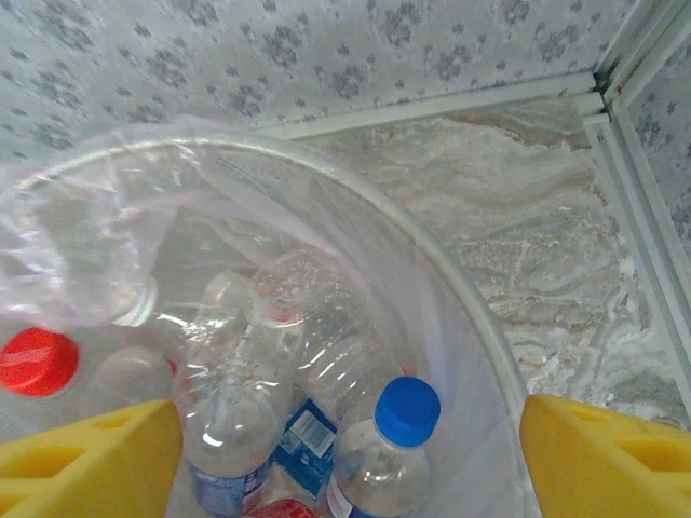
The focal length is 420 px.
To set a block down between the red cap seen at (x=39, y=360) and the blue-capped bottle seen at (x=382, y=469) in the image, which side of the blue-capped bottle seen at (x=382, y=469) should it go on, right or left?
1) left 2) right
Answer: 1
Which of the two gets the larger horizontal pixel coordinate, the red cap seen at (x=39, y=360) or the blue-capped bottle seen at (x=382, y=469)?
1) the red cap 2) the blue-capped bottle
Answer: 2
